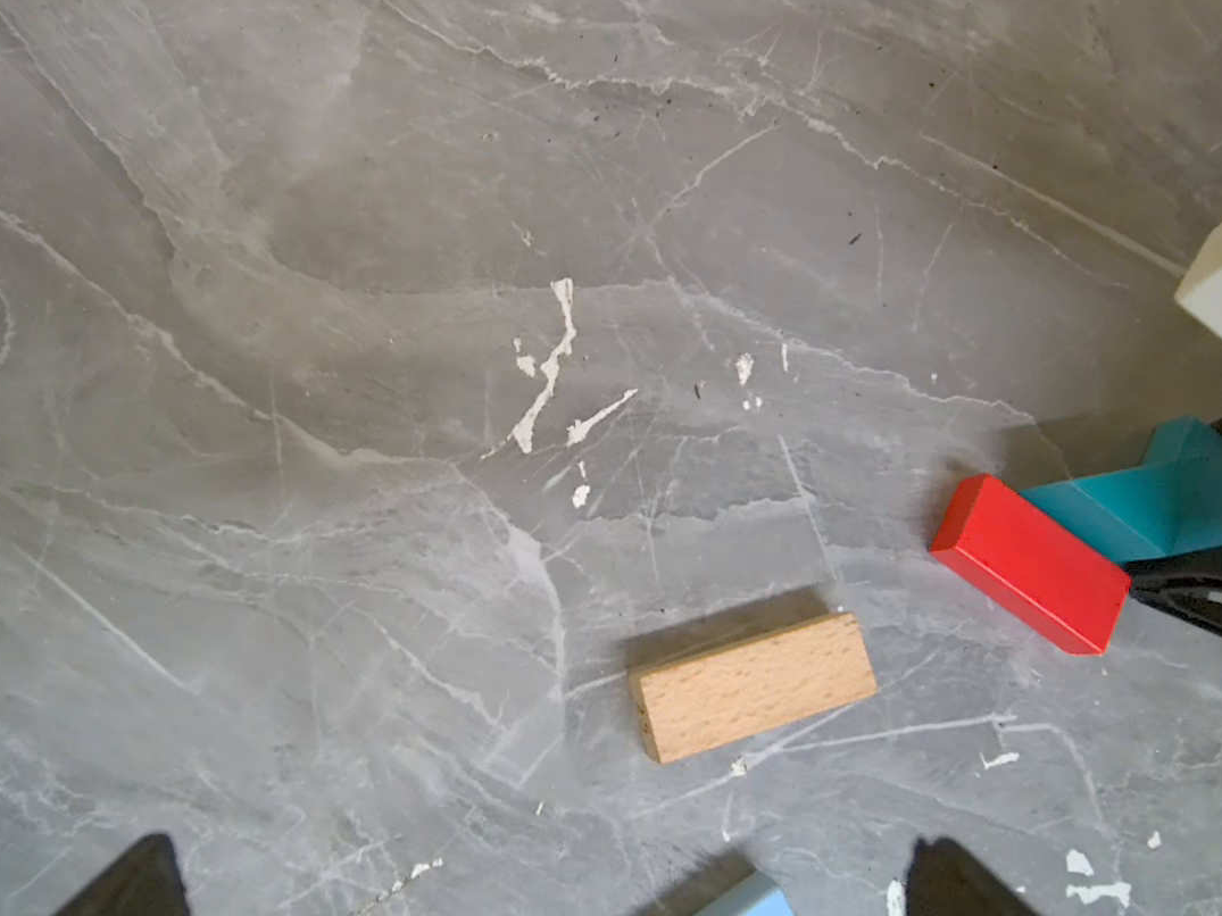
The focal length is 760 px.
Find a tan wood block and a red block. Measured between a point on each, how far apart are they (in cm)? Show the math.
Tan wood block: at (797, 672), depth ≈ 23.7 cm
Red block: at (1002, 543), depth ≈ 25.5 cm
Difference in the image plane ≈ 8.3 cm
Depth difference = 25.5 - 23.7 = 1.8 cm
Total distance = sqrt(difference in the image plane^2 + depth difference^2) = sqrt(8.3^2 + 1.8^2) = 8.5 cm
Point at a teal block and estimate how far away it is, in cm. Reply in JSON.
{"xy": [1169, 506], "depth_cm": 25.2}
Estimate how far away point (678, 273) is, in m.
0.276
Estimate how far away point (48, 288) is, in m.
0.240
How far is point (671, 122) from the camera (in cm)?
29.0
